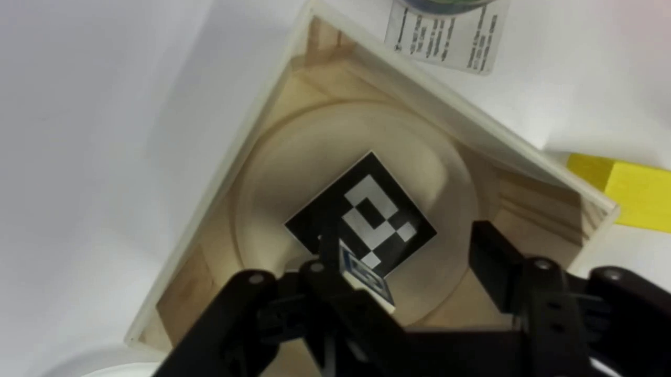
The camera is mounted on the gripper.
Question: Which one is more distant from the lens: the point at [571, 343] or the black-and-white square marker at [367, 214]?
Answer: The black-and-white square marker at [367, 214].

